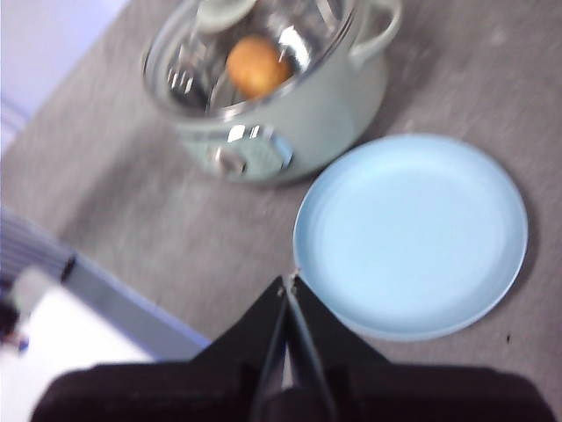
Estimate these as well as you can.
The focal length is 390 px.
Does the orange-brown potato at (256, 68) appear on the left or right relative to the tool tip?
Left.
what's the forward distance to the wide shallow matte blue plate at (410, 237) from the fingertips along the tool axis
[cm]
21.9 cm.
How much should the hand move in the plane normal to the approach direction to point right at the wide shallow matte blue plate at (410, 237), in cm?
Right by 11.5 cm / down by 8.5 cm.
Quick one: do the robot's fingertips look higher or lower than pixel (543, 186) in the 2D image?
Lower.
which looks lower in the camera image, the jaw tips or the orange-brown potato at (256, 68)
The jaw tips.
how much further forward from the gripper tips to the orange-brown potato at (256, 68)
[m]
0.325 m.
